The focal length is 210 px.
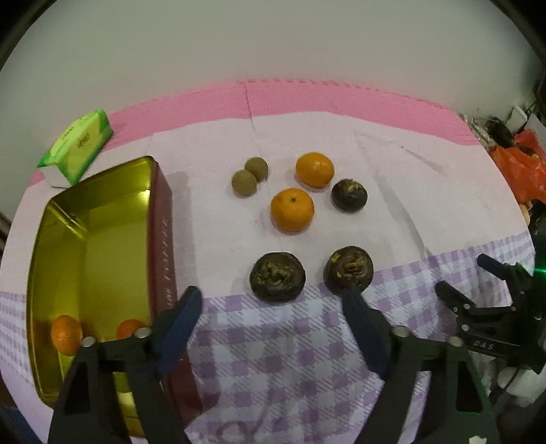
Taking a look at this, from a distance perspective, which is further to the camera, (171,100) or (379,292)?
(171,100)

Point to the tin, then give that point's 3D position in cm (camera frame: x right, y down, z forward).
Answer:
(164, 218), at (-9.5, -0.4, 16.7)

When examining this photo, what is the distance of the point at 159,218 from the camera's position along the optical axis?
154 millimetres

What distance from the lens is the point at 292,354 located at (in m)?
0.13

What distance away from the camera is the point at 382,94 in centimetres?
36.7

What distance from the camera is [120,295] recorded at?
0.15m

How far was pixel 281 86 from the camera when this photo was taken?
1.127 feet

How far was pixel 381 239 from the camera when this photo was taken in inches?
7.40

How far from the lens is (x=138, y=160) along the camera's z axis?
6.68 inches

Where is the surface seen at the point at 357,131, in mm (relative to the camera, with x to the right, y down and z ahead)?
(122, -133, 271)

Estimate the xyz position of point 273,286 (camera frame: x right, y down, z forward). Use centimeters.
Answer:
(0.0, 4.4, 14.2)

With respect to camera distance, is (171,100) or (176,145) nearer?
(176,145)

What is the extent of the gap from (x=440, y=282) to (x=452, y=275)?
2.4cm

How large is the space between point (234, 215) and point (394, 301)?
0.17 metres

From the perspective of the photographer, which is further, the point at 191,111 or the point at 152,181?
the point at 191,111

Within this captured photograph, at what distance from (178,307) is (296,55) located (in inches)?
17.18

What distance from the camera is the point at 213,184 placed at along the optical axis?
0.21 meters

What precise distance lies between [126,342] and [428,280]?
240 millimetres
